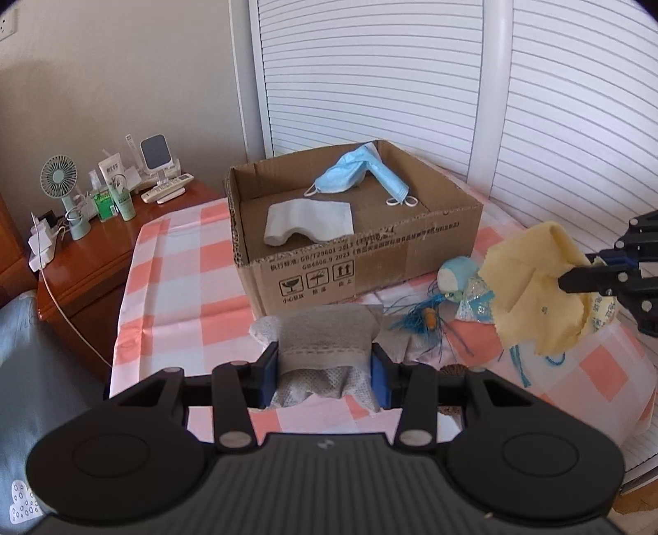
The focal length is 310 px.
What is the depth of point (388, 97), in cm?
58.3
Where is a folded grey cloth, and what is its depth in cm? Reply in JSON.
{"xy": [324, 330], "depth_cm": 14.5}
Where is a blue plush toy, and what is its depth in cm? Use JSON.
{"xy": [453, 280], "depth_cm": 28.0}
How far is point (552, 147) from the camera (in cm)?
35.5
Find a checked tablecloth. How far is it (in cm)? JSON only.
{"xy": [172, 289], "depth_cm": 33.6}
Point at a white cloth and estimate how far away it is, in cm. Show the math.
Position in the image: (307, 223)
Edge pixels: (266, 224), (351, 217)
Size in the image = √((351 − 266)² + (224 − 217)²) = 85 px
Actual size ≈ 10.8 cm
Depth = focal length × actual size / size in the image = 310 × 10.8 / 85 = 39.4 cm
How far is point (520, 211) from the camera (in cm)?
46.0
